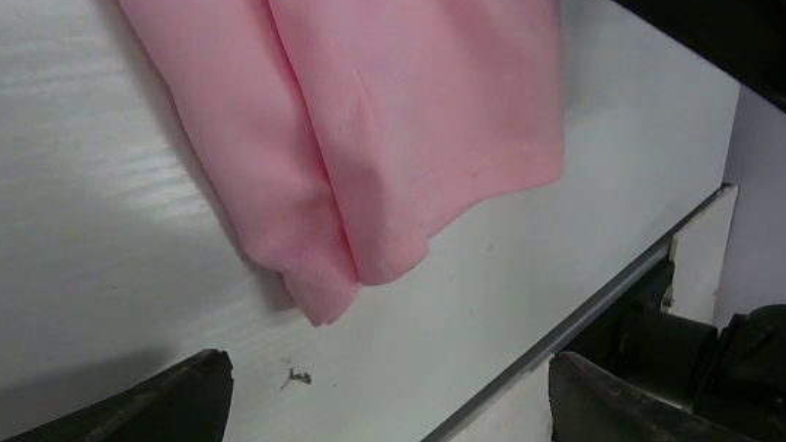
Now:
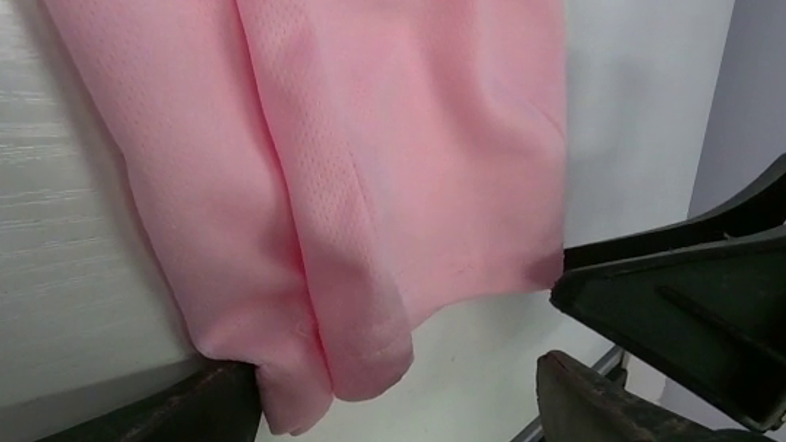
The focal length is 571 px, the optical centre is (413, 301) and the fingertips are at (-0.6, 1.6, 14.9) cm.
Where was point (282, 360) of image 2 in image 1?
[311, 262]
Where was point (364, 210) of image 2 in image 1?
[372, 118]
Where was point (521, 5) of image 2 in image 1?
out of view
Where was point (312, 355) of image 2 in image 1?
[338, 252]
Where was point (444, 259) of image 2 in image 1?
[458, 163]
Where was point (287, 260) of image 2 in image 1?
[313, 170]
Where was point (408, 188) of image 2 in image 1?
[419, 92]
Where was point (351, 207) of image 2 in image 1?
[360, 117]
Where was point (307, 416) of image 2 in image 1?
[338, 306]
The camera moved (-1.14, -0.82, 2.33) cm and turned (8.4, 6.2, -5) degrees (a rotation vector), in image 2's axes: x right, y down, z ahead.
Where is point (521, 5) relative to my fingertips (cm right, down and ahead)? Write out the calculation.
In image 1: out of view, so can't triangulate
Depth by eye ≈ 18.9 cm
Right of the camera = (x - centre x) · depth / focal length = (521 - 413) · 18.9 / 571 = 3.6 cm
Down from the camera = (y - centre y) · depth / focal length = (5 - 301) · 18.9 / 571 = -9.8 cm
Offset = (right, down, depth) - fingertips = (3.6, -9.8, 18.9) - (-0.6, 1.6, 14.9) = (4.2, -11.4, 4.0) cm
If I closed now, would that point be between the fingertips? no
